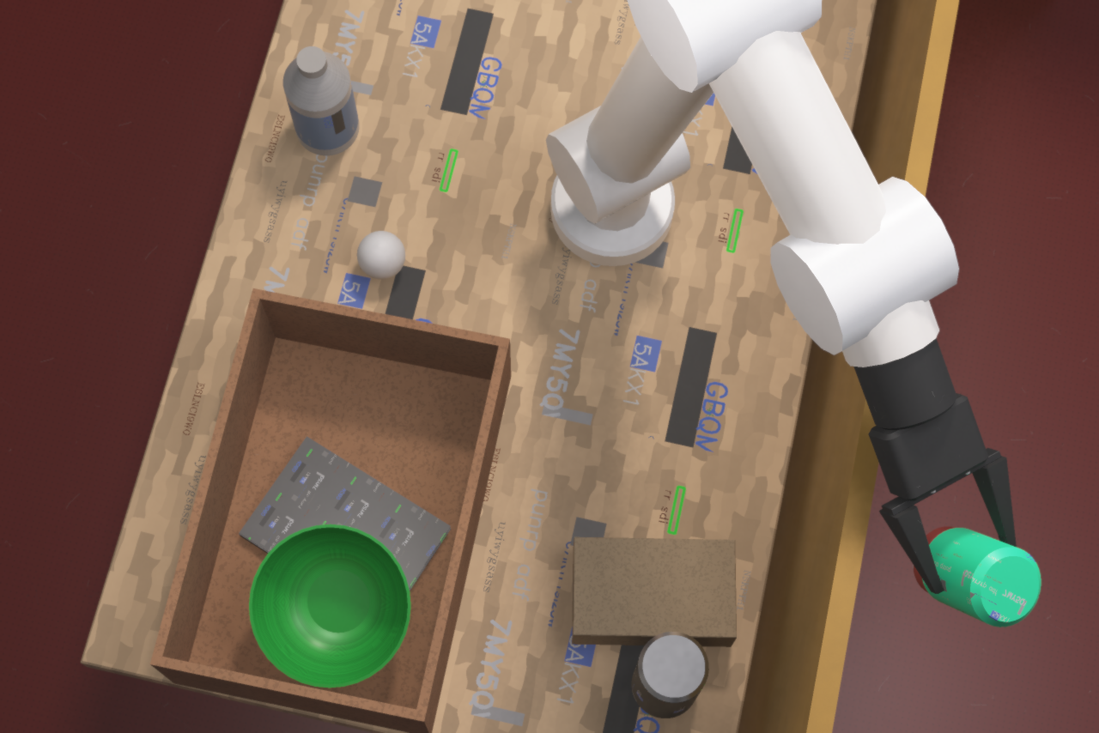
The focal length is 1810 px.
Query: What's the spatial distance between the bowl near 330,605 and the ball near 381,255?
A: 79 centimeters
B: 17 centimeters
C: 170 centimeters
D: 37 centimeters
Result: D
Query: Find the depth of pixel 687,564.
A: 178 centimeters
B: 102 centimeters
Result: A
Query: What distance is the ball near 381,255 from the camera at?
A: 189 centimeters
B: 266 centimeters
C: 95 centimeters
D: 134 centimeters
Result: A
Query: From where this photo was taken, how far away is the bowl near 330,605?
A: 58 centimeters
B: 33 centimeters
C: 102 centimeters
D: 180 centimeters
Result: D
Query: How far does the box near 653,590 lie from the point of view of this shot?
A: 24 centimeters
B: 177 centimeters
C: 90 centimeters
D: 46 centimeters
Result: B
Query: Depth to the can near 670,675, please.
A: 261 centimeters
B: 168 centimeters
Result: B
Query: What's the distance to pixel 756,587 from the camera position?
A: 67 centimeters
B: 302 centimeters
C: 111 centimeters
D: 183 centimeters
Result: D
